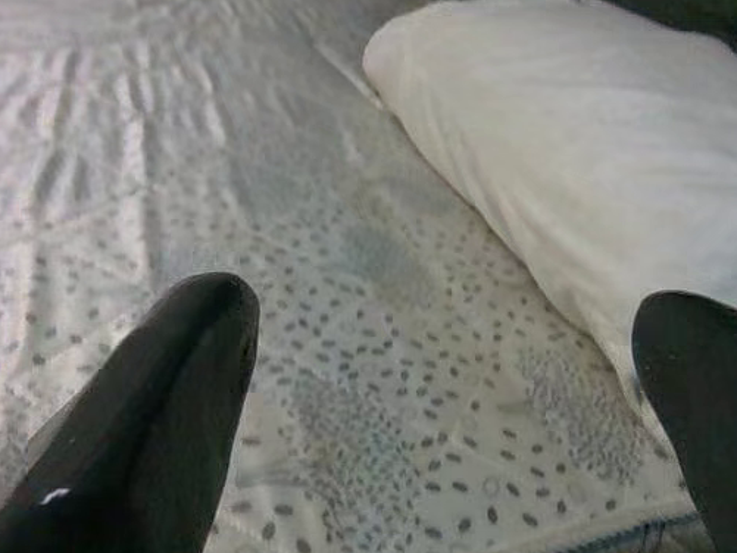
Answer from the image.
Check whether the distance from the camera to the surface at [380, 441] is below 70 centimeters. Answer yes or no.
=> yes
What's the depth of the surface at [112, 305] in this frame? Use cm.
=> 36.0 centimeters
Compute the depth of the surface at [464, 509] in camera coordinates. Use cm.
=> 28.7 centimeters
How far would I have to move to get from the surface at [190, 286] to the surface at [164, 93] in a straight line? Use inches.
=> 23.2 inches
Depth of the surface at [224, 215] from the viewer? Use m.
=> 0.457 meters
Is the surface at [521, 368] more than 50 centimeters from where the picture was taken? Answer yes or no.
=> no
